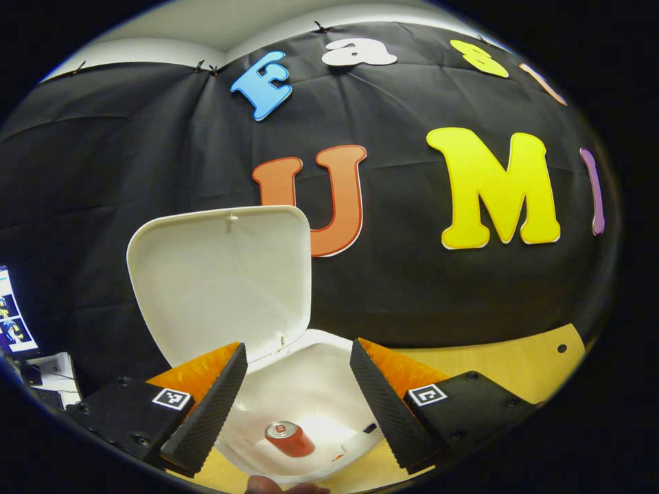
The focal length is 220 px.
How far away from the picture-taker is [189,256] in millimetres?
134

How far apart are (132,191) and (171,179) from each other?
146 mm

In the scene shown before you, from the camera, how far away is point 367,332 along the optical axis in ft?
1.79

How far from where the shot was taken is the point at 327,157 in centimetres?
48.2

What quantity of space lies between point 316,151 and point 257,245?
0.40 meters

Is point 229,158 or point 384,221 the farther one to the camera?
point 229,158

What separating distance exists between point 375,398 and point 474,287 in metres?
0.46

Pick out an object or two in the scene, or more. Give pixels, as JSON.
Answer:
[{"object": "red pop can", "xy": [290, 439]}]

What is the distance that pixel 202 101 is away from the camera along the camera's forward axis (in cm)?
55.2

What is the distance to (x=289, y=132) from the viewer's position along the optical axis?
50.1 centimetres

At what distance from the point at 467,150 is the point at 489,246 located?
0.24 metres

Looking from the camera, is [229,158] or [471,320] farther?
[229,158]

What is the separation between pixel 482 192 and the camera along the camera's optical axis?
14.83 inches

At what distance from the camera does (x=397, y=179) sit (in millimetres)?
442

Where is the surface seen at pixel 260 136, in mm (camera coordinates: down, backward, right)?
(-358, -525, -183)

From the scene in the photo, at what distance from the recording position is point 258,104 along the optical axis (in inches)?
19.93

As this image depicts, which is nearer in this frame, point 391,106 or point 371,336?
point 391,106

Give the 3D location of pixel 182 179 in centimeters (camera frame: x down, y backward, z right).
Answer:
(-26.2, -57.5, -47.7)
